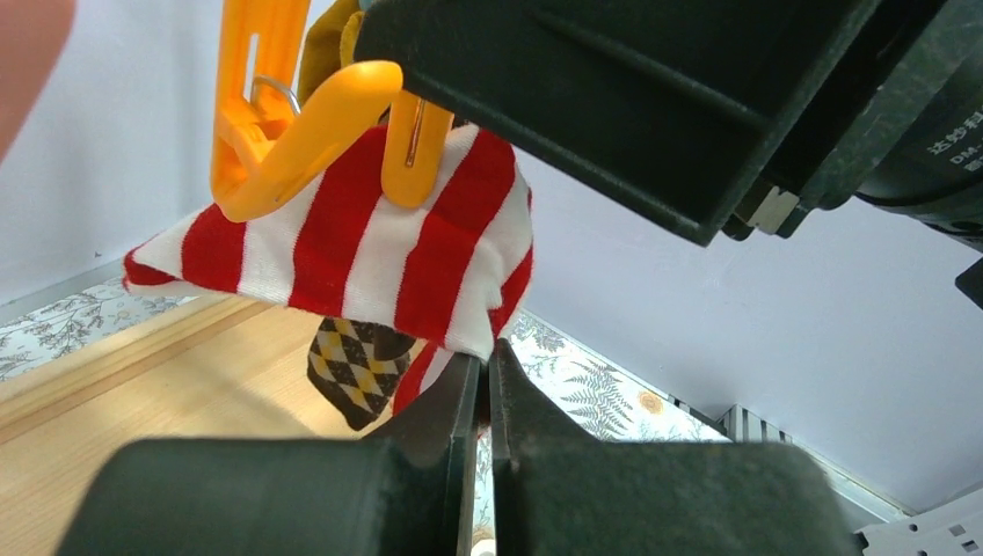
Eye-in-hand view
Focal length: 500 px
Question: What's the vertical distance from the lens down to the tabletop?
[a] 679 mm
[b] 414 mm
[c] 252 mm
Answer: [b]

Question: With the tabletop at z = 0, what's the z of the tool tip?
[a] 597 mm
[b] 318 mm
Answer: [b]

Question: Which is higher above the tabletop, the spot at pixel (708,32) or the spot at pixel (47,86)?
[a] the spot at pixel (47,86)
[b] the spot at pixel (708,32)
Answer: [b]

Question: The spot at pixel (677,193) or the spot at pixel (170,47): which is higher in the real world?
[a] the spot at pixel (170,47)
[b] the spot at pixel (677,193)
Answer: [b]

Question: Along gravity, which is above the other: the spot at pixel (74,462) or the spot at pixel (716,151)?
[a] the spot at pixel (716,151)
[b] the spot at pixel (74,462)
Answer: [a]

